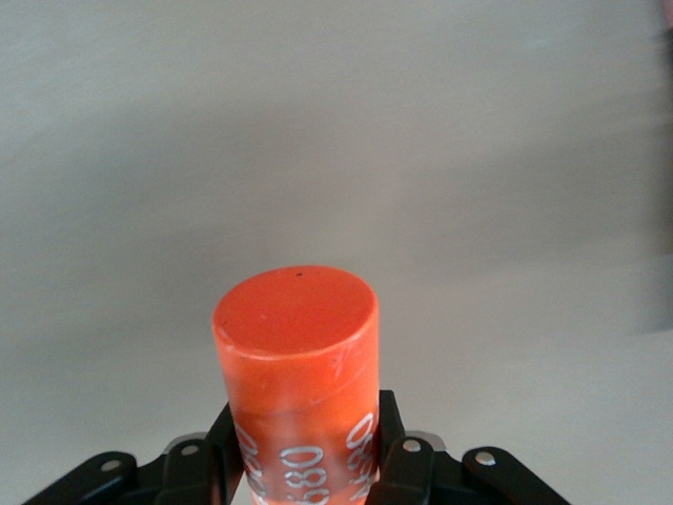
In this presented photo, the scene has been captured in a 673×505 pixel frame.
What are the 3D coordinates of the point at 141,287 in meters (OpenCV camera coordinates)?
(-0.139, 0.021, 0.284)

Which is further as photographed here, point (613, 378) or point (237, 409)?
point (613, 378)

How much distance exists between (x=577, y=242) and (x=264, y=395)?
25.3cm

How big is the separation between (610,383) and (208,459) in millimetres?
349

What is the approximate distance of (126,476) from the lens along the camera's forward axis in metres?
0.104

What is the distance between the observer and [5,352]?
30.9 cm

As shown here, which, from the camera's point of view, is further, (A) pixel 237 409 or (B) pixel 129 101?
(B) pixel 129 101

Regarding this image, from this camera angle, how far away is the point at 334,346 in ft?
0.322

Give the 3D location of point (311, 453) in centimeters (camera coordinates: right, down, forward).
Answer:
(-0.7, 5.1, 10.6)

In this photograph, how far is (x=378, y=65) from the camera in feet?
0.720

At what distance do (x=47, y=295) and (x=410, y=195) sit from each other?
0.261m

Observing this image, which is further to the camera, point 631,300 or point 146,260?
point 631,300

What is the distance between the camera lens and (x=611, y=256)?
27.8cm

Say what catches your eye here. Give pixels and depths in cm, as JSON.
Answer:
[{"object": "orange cylinder", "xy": [301, 368], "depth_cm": 9.6}]

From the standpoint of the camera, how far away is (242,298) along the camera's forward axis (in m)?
0.117

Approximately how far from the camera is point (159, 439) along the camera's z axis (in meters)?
0.359

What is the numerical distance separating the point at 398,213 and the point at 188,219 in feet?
0.439

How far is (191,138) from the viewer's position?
0.775 feet
